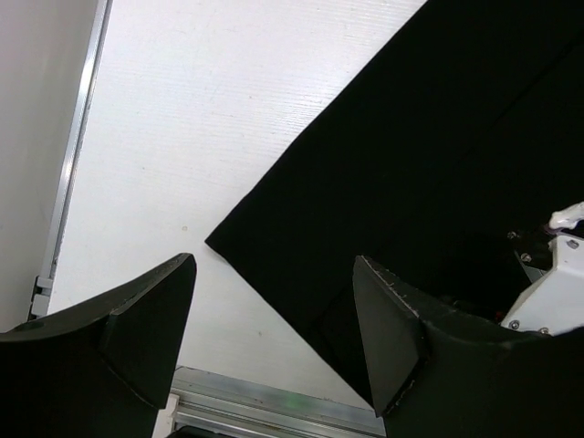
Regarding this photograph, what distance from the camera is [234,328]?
1.096 feet

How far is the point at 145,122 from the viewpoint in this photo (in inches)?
13.77

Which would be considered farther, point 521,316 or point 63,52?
point 63,52

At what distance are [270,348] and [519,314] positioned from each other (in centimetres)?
20.6

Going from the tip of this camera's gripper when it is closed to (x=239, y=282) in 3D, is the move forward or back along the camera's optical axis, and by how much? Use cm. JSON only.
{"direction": "forward", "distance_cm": 18.6}

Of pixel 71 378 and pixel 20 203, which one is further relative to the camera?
pixel 20 203

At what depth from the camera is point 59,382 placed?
63 mm

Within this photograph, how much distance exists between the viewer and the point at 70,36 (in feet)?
1.177

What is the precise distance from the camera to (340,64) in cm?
33.3

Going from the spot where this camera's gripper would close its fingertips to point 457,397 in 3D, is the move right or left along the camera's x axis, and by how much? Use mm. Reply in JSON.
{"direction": "right", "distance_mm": 35}

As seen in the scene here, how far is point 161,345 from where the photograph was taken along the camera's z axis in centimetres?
11.1

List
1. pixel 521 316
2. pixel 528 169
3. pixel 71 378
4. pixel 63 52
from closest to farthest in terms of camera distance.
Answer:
1. pixel 71 378
2. pixel 521 316
3. pixel 528 169
4. pixel 63 52

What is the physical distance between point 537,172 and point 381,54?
172mm

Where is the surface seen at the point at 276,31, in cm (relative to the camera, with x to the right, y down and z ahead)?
(-0.9, -18.2, 34.0)

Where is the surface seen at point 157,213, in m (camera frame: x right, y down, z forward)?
(-0.123, -0.008, 0.345)

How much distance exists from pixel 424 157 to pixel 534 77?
117 mm

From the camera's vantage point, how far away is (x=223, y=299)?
1.102 ft

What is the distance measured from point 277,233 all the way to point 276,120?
10.5 centimetres

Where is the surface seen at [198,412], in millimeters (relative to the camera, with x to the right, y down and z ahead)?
(-82, 181, 337)

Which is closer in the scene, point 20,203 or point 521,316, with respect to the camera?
point 521,316

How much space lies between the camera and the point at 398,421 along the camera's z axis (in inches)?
3.50

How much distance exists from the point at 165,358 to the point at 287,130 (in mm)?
259

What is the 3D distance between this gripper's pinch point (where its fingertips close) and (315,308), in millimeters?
189

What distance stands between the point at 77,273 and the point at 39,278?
1.96 inches

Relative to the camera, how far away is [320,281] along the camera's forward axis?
0.326 metres

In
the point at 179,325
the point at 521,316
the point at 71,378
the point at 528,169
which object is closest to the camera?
the point at 71,378

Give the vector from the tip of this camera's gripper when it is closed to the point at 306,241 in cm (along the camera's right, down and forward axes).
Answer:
(2.5, 0.0, 17.9)
